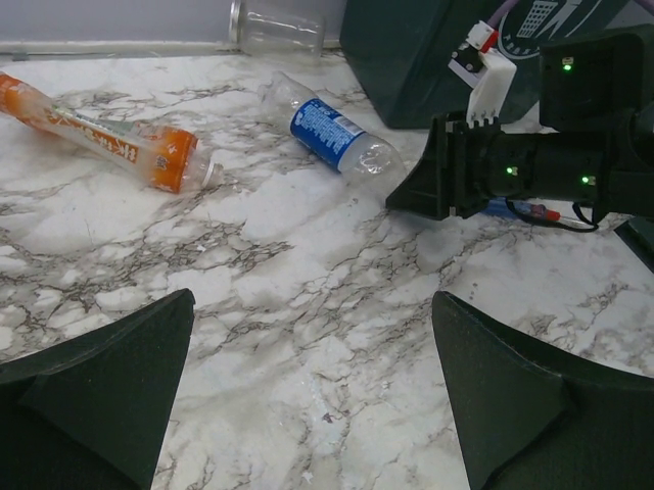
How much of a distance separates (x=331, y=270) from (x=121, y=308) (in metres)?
0.197

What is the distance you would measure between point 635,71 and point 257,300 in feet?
1.099

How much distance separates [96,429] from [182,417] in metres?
0.246

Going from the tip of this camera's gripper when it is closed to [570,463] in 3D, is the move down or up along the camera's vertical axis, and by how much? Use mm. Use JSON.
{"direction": "down", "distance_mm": 17}

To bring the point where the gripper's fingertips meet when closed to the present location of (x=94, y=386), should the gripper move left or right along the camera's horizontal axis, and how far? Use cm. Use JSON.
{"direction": "left", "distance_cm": 4.5}

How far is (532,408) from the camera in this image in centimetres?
7.6

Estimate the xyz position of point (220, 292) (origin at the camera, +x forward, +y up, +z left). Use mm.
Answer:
(371, -39, 102)

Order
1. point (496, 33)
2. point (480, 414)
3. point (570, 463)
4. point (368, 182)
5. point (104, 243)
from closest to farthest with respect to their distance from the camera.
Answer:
point (570, 463) → point (480, 414) → point (496, 33) → point (104, 243) → point (368, 182)

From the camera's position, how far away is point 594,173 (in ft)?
0.960

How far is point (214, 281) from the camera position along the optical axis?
37.5cm

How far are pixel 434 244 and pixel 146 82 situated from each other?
40.7cm

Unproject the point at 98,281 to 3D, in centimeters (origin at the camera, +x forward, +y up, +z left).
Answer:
(34.8, -2.7, 20.3)

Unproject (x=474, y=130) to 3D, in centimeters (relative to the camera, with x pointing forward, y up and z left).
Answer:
(35.9, 10.8, -13.0)

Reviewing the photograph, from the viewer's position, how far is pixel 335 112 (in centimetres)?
46.6

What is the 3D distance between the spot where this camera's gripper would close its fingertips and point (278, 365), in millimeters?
218

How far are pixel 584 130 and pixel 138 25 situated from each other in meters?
0.538

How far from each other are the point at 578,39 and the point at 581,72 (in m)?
0.023

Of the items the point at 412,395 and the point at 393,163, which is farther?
the point at 393,163

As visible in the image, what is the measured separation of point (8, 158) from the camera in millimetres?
391

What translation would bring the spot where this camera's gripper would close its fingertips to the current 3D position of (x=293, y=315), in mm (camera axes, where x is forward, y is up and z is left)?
(227, -43, 28)

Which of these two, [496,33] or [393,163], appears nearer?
[496,33]

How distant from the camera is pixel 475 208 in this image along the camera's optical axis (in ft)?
1.285

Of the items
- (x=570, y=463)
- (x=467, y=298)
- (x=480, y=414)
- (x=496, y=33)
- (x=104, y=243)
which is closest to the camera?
(x=570, y=463)

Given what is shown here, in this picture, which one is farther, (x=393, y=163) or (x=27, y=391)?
(x=393, y=163)

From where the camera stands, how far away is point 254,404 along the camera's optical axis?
32.6 cm

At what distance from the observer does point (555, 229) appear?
1.754 feet

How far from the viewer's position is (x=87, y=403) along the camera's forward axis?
0.277 feet
